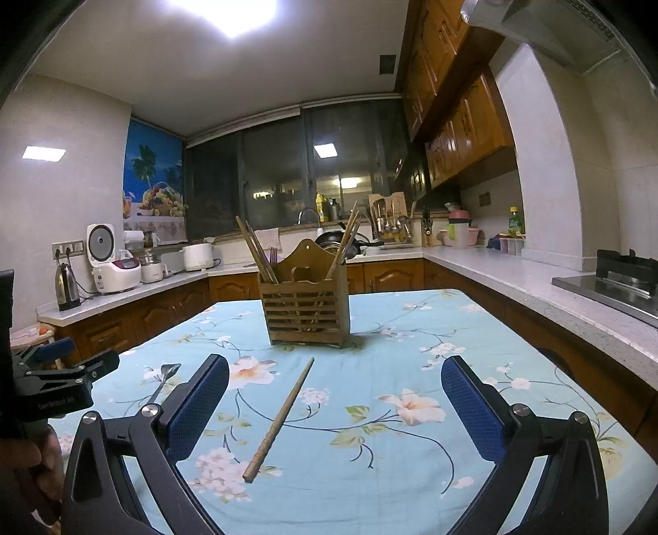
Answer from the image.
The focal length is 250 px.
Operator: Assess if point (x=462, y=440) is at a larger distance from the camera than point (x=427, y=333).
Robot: No.
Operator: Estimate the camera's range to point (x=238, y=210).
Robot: 220.9 centimeters.
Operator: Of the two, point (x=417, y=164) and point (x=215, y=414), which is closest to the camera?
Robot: Point (x=215, y=414).
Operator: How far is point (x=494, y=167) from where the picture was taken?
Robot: 105.0 centimeters.
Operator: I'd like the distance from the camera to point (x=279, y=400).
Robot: 27.4 centimeters.
